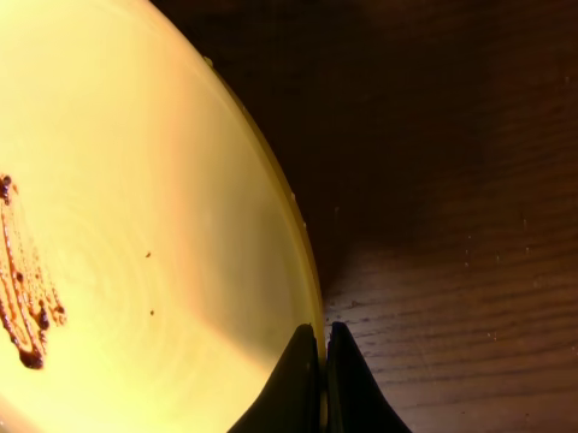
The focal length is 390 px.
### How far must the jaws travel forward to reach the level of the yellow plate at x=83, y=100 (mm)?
38 millimetres

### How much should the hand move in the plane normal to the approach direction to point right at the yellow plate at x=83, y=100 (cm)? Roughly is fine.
left by 6 centimetres and up by 6 centimetres

